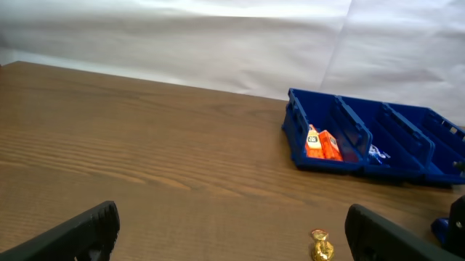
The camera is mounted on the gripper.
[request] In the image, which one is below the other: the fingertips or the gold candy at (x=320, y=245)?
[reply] The gold candy at (x=320, y=245)
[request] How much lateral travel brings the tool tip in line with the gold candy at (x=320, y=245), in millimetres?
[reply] 96 mm to the right
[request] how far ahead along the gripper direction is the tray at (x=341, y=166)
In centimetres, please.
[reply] 24.1 cm
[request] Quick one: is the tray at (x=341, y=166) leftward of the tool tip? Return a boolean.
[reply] False
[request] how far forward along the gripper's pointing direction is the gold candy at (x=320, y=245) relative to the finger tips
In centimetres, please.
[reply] 10.9 cm
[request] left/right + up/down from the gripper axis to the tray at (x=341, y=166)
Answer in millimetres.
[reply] 162 mm to the right, 137 mm down
